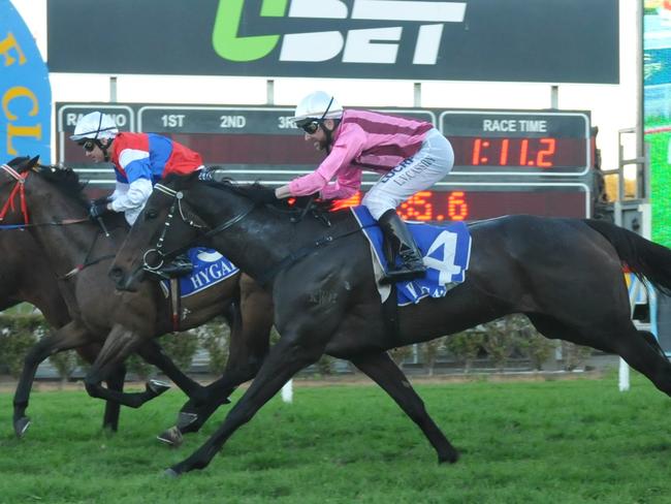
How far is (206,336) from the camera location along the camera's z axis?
20.0m

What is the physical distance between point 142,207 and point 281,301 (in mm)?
1641

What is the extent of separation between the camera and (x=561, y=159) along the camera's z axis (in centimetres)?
2045

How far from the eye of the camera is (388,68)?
21.6 m

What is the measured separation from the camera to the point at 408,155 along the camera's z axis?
11086mm

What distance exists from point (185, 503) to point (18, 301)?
5929 mm

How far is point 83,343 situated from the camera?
12.1m

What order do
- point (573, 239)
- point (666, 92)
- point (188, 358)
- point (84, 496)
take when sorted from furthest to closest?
point (666, 92) → point (188, 358) → point (573, 239) → point (84, 496)

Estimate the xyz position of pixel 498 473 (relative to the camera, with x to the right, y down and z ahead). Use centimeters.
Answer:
(71, 97, 976)

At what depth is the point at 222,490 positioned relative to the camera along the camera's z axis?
30.0 ft

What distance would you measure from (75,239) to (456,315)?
2.73 metres

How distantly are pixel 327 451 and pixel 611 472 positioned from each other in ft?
6.64

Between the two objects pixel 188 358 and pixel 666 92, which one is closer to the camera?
pixel 188 358

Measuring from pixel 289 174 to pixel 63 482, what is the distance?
33.8 feet

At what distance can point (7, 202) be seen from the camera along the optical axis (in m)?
12.5

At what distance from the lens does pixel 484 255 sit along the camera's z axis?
10445 mm

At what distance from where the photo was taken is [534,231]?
10633 mm

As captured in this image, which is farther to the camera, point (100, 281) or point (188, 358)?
point (188, 358)

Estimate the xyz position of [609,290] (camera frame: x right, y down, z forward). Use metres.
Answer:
(1.28, 0.18, 10.43)

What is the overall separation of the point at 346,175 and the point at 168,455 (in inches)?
65.7

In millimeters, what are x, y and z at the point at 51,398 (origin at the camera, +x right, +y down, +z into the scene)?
(-2140, 1099, 16844)

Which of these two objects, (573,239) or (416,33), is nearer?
(573,239)

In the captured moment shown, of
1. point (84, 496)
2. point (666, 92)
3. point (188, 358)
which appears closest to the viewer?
point (84, 496)
